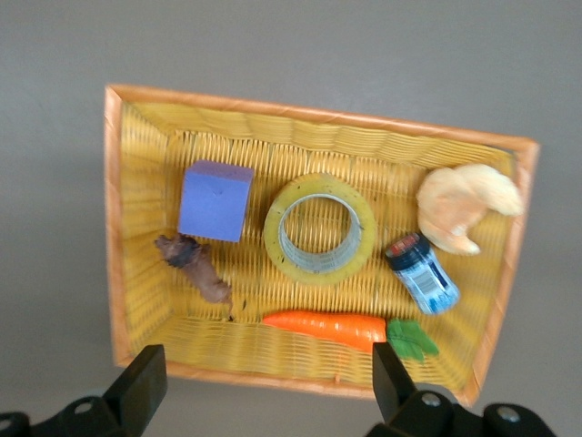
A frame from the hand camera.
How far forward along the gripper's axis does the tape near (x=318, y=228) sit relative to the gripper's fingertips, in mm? about 240 millimeters
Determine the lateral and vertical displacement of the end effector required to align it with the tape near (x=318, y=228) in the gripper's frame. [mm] 42 millimeters right and 22 millimeters up
